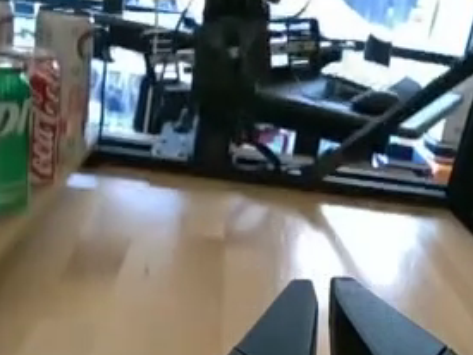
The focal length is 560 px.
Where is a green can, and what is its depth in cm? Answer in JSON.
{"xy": [6, 88], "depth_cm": 41.7}
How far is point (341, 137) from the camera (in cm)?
100.8
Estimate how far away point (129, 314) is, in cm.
43.7
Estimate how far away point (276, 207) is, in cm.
70.6
